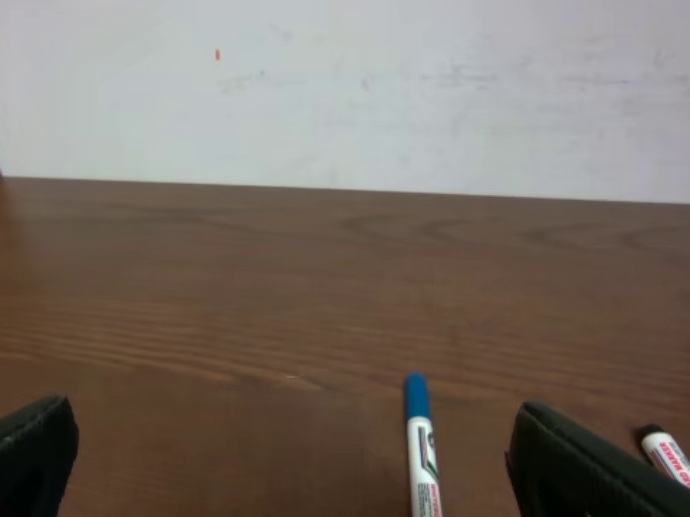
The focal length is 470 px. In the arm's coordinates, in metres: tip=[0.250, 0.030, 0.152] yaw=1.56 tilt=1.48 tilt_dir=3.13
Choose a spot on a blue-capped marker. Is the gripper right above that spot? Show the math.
Blue-capped marker: pixel (420, 435)
Where the gripper would land: below the image
Error right in the image ≈ 0.073 m
Error up in the image ≈ 0.112 m
Image right, in the arm's axes = (cos(yaw), sin(yaw)) = (cos(1.56), sin(1.56)) = (0.011, 1.000)
Image up, in the arm's axes = (-sin(yaw), cos(yaw)) = (-1.000, 0.011)
Move = error right × image right + error up × image up = 0.073 × (0.011, 1.000) + 0.112 × (-1.000, 0.011) = (-0.111, 0.074) m
New position = tip + move = (0.250, 0.030) + (-0.111, 0.074) = (0.139, 0.104) m
Length of the move = √((-0.111)² + 0.074²) = 0.133 m
Lined up (within 0.02 m)? 0.133 ≥ 0.02, so no
